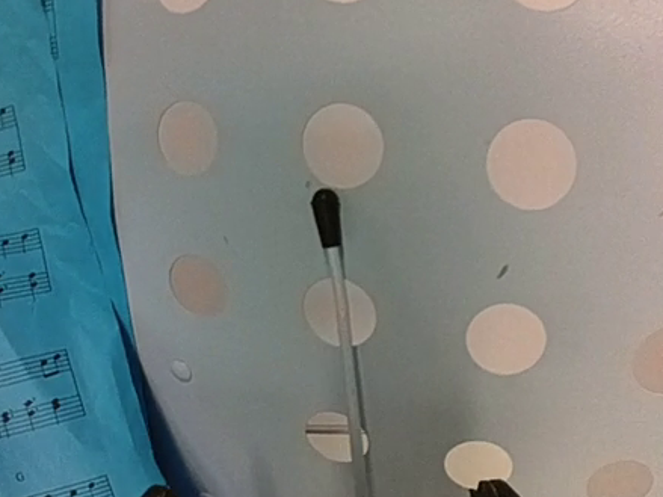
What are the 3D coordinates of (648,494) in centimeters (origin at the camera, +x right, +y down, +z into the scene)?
(8.9, 6.9, 11.6)

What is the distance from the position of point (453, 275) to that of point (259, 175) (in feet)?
0.172

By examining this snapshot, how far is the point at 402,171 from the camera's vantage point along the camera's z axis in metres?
0.113

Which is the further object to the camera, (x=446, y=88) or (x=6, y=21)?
(x=6, y=21)

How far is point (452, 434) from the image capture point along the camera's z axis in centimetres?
13.2

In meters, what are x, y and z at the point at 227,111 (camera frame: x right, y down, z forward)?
(-0.026, -0.034, 0.123)

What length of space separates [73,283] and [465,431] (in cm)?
12.7

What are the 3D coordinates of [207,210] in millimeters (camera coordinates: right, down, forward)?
(-33, -10, 135)

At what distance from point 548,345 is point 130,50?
0.131 m

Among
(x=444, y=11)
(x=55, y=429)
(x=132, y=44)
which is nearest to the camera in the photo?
(x=444, y=11)

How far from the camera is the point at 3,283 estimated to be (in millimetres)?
142

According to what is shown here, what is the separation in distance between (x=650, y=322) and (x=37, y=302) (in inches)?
6.82

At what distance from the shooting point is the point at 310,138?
11.8cm

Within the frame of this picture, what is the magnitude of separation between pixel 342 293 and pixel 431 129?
0.046 metres

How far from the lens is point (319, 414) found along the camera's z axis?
0.145 m

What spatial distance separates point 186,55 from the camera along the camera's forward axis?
0.400 feet

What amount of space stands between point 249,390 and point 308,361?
0.025m

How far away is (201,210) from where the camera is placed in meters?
0.136

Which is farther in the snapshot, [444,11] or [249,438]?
[249,438]

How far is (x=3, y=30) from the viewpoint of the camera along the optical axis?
13.1cm

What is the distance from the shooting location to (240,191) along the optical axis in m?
0.129

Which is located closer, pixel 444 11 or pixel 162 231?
pixel 444 11

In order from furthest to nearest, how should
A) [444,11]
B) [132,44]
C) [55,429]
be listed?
[55,429]
[132,44]
[444,11]
